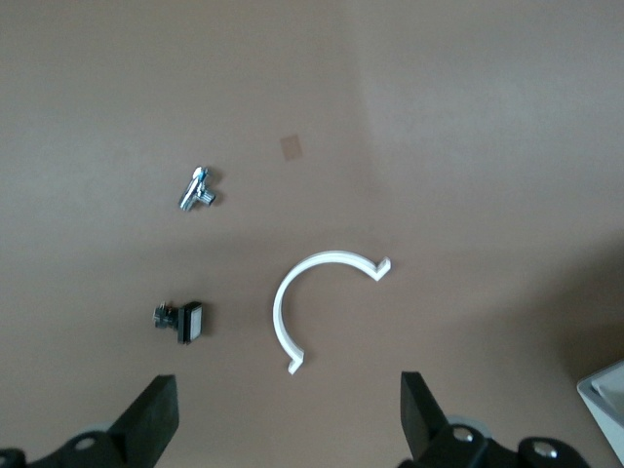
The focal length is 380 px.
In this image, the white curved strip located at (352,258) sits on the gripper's right.
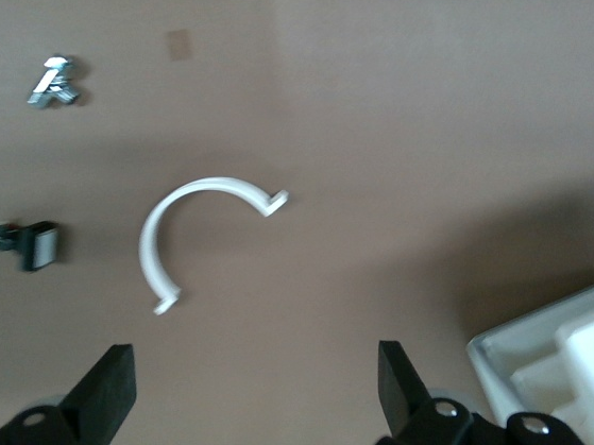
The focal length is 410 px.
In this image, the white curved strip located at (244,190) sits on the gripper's left.
